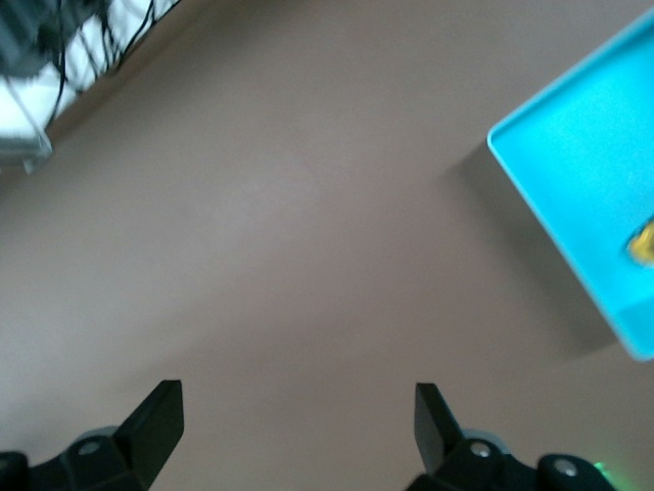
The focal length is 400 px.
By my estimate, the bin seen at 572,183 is 0.516 m from the camera.
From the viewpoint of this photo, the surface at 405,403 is 0.657 m away.
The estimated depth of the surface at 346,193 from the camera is 0.595 m.
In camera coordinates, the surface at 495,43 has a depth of 0.499 m.
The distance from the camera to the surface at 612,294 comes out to 0.537 m.
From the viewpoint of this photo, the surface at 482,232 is 0.560 m away.
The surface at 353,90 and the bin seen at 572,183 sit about 0.321 m from each other.
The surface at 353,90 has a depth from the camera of 0.556 m.
